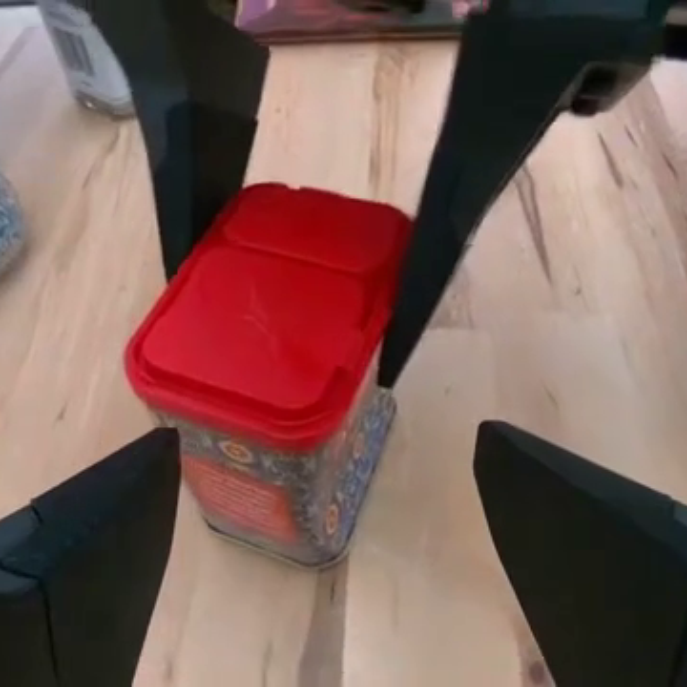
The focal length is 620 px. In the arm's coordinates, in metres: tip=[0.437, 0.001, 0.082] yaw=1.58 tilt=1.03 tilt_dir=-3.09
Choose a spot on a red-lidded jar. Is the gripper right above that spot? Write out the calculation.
Red-lidded jar: pixel (250, 353)
Going straight down, the gripper lands at: (331, 459)
Gap right in the image ≈ -0.014 m
Gap up in the image ≈ 0.019 m
Image right, in the arm's axes = (cos(yaw), sin(yaw)) = (cos(1.58), sin(1.58)) = (-0.009, 1.000)
Image up, in the arm's axes = (-sin(yaw), cos(yaw)) = (-1.000, -0.009)
Move = gap right · image right + gap up · image up = -0.014 · (-0.009, 1.000) + 0.019 · (-1.000, -0.009) = (-0.019, -0.014) m
Target = tip + move = (0.437, 0.001) + (-0.019, -0.014) = (0.418, -0.013) m
Distance to move = √((-0.019)² + (-0.014)²) = 0.024 m
Lined up (within 0.02 m)? 0.024 ≥ 0.02, so no
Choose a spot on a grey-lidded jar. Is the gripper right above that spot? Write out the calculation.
Grey-lidded jar: pixel (98, 79)
Going straight down, the gripper lands at: (331, 459)
Gap right in the image ≈ -0.100 m
Gap up in the image ≈ 0.236 m
Image right, in the arm's axes = (cos(yaw), sin(yaw)) = (cos(1.58), sin(1.58)) = (-0.009, 1.000)
Image up, in the arm's axes = (-sin(yaw), cos(yaw)) = (-1.000, -0.009)
Move = gap right · image right + gap up · image up = -0.100 · (-0.009, 1.000) + 0.236 · (-1.000, -0.009) = (-0.235, -0.102) m
Target = tip + move = (0.437, 0.001) + (-0.235, -0.102) = (0.202, -0.101) m
Distance to move = √((-0.235)² + (-0.102)²) = 0.256 m
Lined up (within 0.02 m)? 0.256 ≥ 0.02, so no
